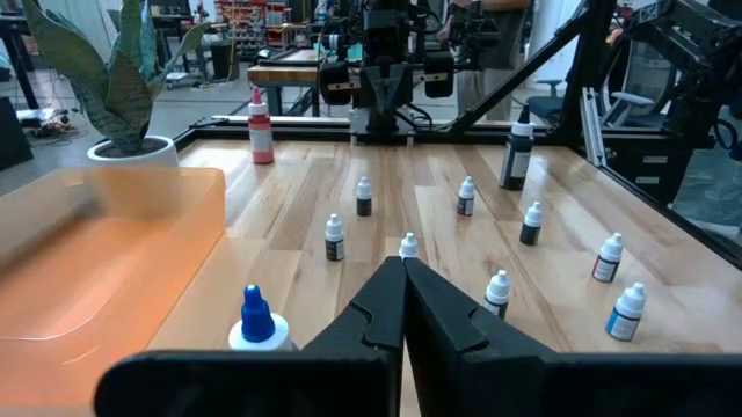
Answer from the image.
How far up or down in the gripper frame must the TCP shift to be aligned with the blue-capped bottle seen at 259,334?
A) up 55 millimeters
B) down 55 millimeters
B
In this picture, how far from the camera is the white cap seen at 410,247?
A) 329 millimeters
B) 225 millimeters
A
Question for the scene: gripper goes 30 millimeters ahead in its facing direction — is the blue-capped bottle seen at 259,334 still beyond it?
A) No
B) Yes
B
Estimate the left/right move needed to align the gripper with the blue-capped bottle seen at 259,334.
A) left 62 millimeters
B) right 62 millimeters
A
